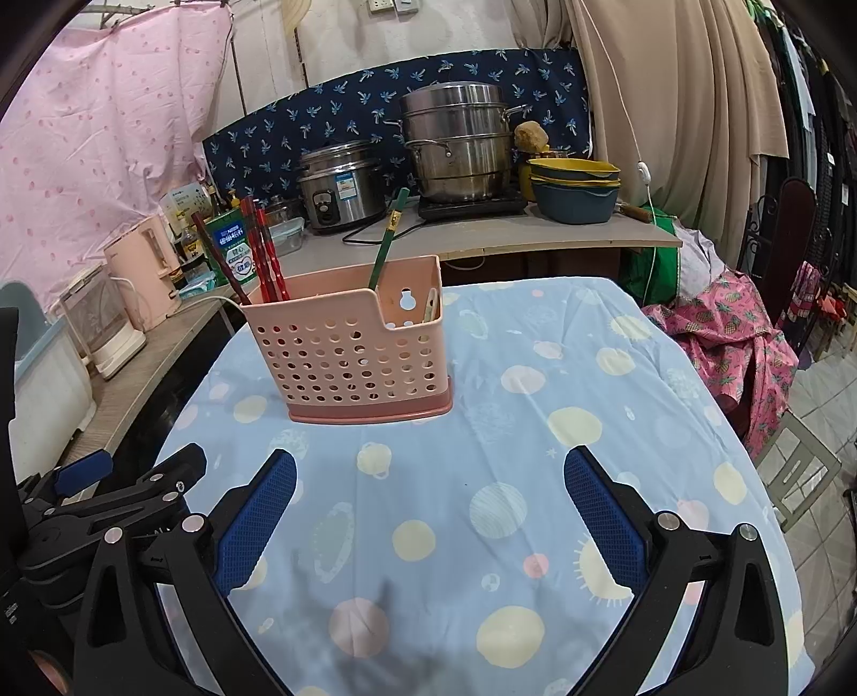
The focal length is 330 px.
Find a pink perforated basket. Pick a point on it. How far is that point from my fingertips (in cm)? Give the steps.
Where the fingertips would meet: at (433, 451), depth ≈ 12.9 cm
Pink perforated basket: at (343, 358), depth ≈ 29.4 cm
Forward = object depth − fingertip depth = 29.4 − 12.9 = 16.5 cm
Right of the fingertips ≈ -8.0 cm
Down from the fingertips ≈ -3.8 cm
Straight-line distance = √(forward² + right² + down²) = √(16.5² + (-8.0)² + (-3.8)²) = 18.7 cm
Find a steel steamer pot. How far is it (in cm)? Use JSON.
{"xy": [456, 131], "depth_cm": 65.2}
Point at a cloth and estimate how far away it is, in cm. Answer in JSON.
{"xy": [715, 337], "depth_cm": 61.0}
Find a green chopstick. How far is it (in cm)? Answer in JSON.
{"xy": [403, 191], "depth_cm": 26.5}
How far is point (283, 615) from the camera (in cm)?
18.3
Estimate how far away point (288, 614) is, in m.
0.184
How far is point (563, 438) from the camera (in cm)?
28.5
